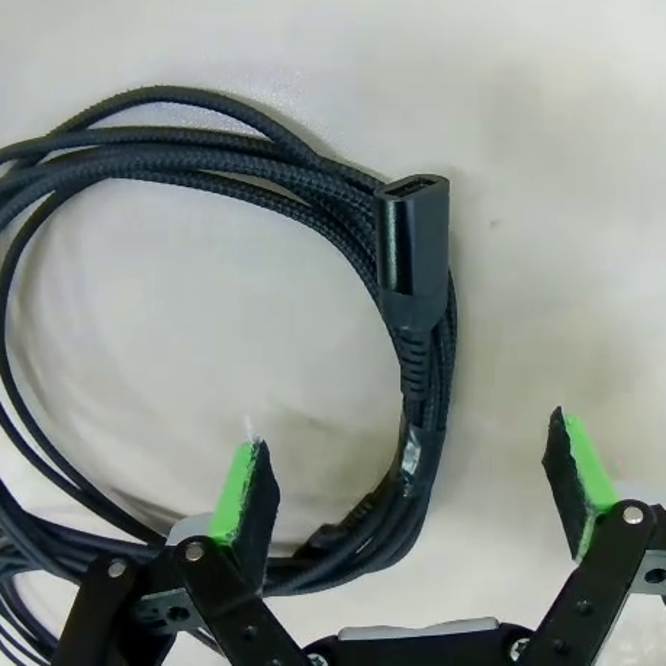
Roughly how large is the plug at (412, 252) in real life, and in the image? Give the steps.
Physical size ≈ 3.3 cm
Edges: (412, 176), (412, 331)
Size in the image = 331 - 176 = 155 px
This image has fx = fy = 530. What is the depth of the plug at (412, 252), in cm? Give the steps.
Depth = focal length × physical size / size in the image = 530 × 3.3 / 155 = 11.3 cm
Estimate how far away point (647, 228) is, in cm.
12.8
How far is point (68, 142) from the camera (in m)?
0.12
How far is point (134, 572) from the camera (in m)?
0.10
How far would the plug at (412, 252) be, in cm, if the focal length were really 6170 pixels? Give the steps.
Depth = focal length × physical size / size in the image = 6170 × 3.3 / 155 = 131.4 cm
